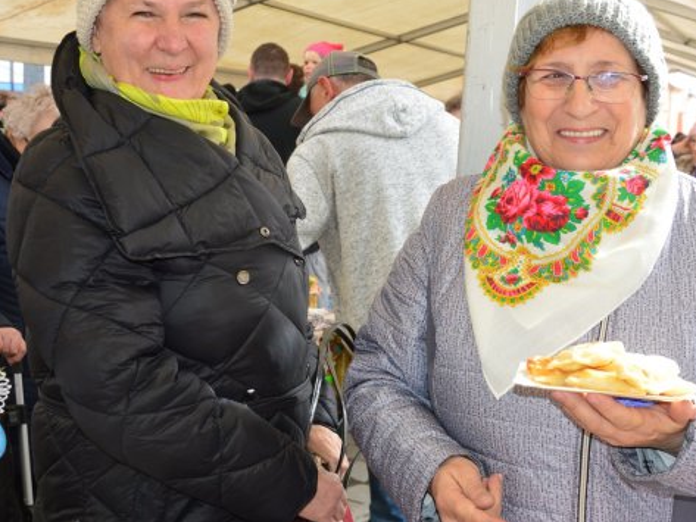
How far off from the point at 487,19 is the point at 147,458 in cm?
143

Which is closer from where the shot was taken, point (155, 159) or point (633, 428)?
point (633, 428)

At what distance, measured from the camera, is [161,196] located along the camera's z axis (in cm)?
171

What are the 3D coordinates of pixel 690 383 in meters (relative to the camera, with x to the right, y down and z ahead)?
(0.52, 0.18, 1.34)

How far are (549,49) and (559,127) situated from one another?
14 cm

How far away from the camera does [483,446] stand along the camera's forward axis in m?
1.56

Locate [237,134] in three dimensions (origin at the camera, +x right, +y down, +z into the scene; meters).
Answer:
(-0.24, -0.28, 2.00)

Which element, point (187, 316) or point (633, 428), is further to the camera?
point (187, 316)

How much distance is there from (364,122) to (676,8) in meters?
3.38

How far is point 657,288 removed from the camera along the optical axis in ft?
4.80

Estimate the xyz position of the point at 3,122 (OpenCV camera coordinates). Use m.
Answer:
(-1.33, -0.53, 3.53)

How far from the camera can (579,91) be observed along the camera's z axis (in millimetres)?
1600

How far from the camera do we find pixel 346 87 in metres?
3.71

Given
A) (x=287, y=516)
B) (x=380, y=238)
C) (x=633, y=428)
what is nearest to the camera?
(x=633, y=428)

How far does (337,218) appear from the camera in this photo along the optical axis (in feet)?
10.9

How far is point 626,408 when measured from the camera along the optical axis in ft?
4.12

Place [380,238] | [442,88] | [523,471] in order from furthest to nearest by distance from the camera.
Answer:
[442,88] > [380,238] > [523,471]

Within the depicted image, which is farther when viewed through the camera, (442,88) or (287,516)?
(442,88)

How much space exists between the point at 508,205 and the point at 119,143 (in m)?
0.75

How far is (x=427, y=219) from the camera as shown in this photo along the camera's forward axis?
177cm

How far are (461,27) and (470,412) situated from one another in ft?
25.4

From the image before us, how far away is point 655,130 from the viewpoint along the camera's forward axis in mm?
1648

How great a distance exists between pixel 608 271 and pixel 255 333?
682 millimetres
